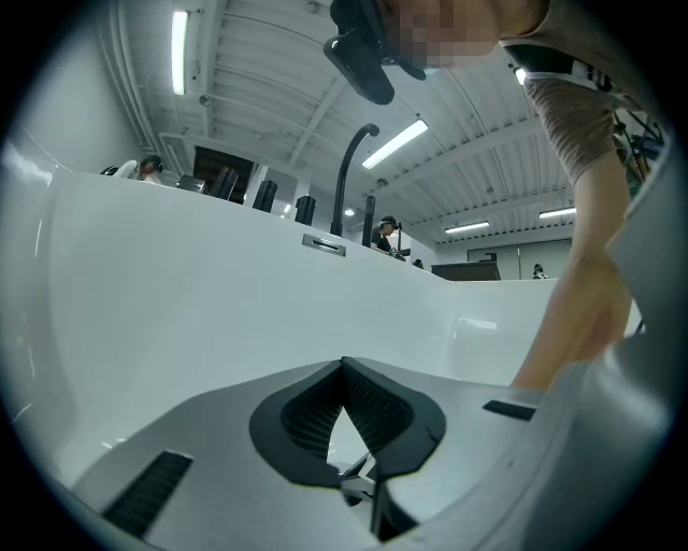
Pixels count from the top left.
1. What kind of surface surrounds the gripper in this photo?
The gripper is inside a smooth, glossy white basin that looks like a bathtub.
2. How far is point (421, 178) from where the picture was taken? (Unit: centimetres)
278.9
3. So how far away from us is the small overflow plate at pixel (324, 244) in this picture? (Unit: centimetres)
35.9
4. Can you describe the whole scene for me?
A wide, fisheye view looks out from inside a white tub, with a gripper's dark, textured jaws at the bottom. A person leans in from the right with an arm reaching down, and a tall black faucet stands at the rim. Behind it is a large room with a white ribbed ceiling, long bright lights and other people in the background.
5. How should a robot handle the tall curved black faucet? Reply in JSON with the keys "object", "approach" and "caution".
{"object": "tall curved black faucet", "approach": "close the jaws gently around the upright part of the neck", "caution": "do not pull or twist hard, as it may be fixed in place, and avoid scratching the finish"}
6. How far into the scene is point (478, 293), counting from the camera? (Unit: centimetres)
61.5
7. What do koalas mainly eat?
Koalas mainly eat eucalyptus leaves.
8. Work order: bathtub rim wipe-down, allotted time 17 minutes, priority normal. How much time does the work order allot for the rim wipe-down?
17 minutes
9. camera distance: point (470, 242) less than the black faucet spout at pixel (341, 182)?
nope
